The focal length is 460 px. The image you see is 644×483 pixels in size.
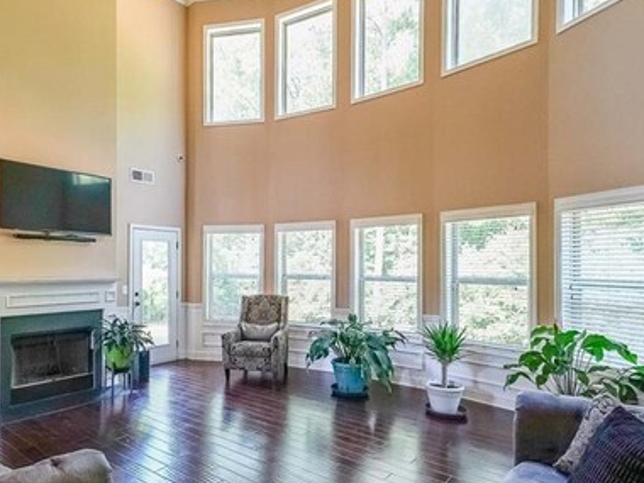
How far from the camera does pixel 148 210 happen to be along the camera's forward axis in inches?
259

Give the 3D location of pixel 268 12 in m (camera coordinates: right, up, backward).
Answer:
(-0.89, 3.50, -7.26)

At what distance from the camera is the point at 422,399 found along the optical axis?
533 centimetres

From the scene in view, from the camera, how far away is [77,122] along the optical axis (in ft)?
16.7

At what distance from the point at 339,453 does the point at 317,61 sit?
552 centimetres

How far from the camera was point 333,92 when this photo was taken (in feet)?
22.3

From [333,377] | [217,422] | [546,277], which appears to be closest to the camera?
[217,422]

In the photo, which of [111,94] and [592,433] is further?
[111,94]

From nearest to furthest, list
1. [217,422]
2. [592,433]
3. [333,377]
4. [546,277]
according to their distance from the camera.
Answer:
[592,433]
[217,422]
[546,277]
[333,377]

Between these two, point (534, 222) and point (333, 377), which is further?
point (333, 377)

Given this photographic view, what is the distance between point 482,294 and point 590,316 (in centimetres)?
107

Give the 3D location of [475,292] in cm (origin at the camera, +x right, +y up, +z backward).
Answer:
(166, -59, -548)

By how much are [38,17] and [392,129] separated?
4345 millimetres

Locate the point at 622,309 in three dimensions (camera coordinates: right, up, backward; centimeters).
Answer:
(251, -60, -437)

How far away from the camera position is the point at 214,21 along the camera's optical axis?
24.2 feet

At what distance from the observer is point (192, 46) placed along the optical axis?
7414 mm

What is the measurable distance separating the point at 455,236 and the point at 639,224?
1.75 m

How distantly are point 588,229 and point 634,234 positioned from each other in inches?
14.7

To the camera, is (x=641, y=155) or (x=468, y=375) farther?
(x=468, y=375)

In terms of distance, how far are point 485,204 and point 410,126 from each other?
1.40 m

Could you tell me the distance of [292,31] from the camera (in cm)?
724

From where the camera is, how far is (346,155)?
6596 mm

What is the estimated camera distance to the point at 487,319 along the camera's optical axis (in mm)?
5367
